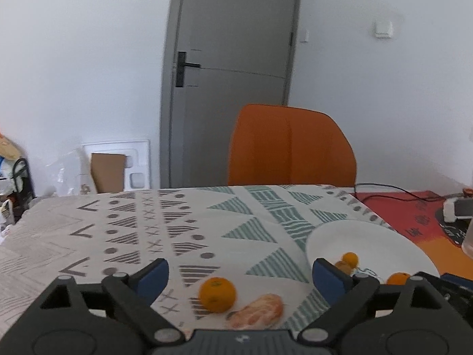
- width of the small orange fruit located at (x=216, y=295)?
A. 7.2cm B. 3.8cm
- B. 3.8cm
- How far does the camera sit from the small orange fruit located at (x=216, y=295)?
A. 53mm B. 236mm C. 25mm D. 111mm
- B. 236mm
